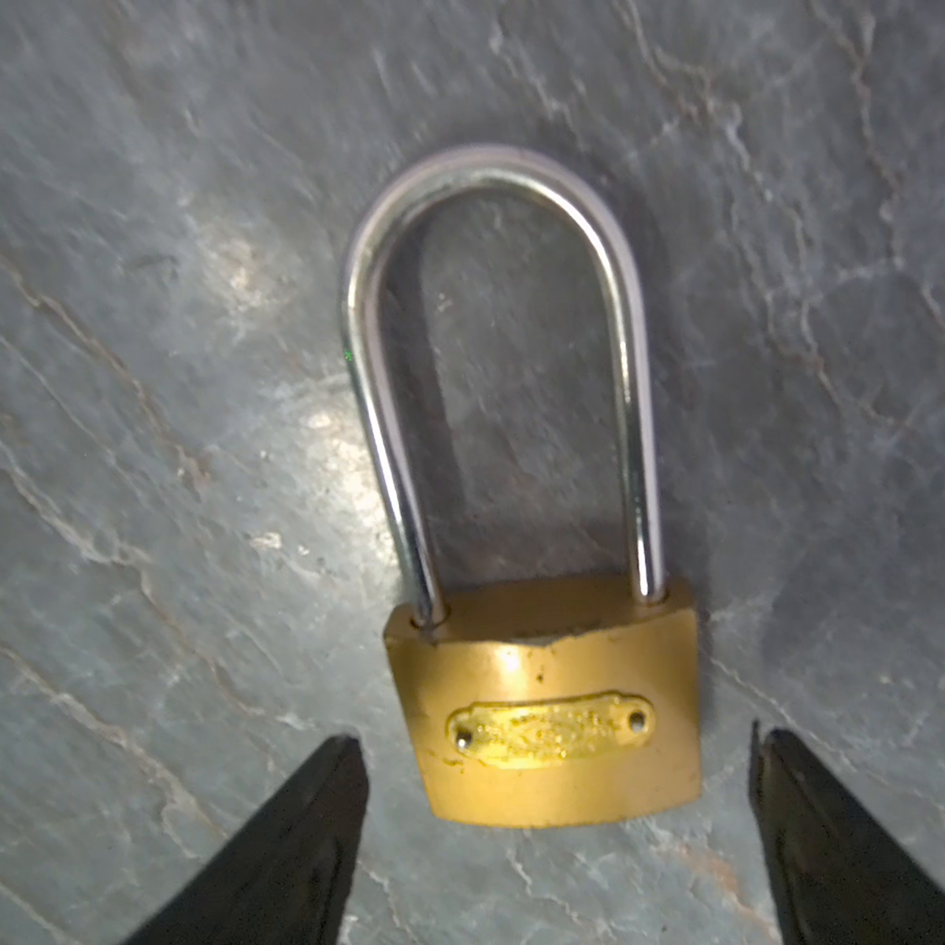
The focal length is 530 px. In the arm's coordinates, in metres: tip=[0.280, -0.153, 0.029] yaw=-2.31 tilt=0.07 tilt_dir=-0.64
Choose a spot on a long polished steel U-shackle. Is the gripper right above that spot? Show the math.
Long polished steel U-shackle: pixel (636, 398)
Spot straight below the gripper: (543, 744)
Gap right in the image ≈ 0.016 m
Gap up in the image ≈ 0.060 m
Image right, in the arm's axes = (cos(yaw), sin(yaw)) = (cos(-2.31), sin(-2.31)) = (-0.674, -0.739)
Image up, in the arm's axes = (-sin(yaw), cos(yaw)) = (0.739, -0.674)
Move = gap right × image right + gap up × image up = 0.016 × (-0.674, -0.739) + 0.060 × (0.739, -0.674) = (0.034, -0.052) m
Goal = tip + move = (0.280, -0.153) + (0.034, -0.052) = (0.314, -0.205) m
Distance to move = √(0.034² + (-0.052)²) = 0.062 m
Lined up (within 0.02 m)? 0.062 ≥ 0.02, so no
